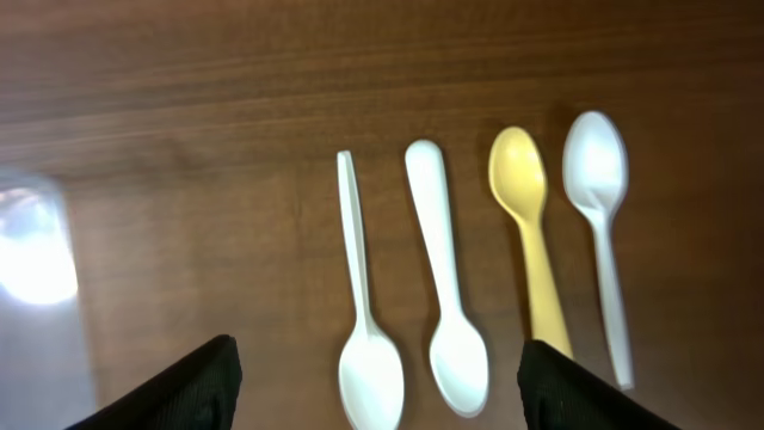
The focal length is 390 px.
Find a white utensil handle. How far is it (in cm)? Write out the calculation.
Location: (425, 167)
Edges: (420, 140), (449, 312)
Span in the image = √((449 − 420)² + (312 − 140)²) = 174 px
Physical span ≈ 10.4 cm
Distance from the camera = focal length × physical span ÷ span in the image = 390 × 10.4 ÷ 174 = 23.3 cm
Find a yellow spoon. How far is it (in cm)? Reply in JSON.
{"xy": [516, 169], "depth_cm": 22.8}
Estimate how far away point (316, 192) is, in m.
0.23
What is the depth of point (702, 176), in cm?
24.4
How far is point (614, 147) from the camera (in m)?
0.23
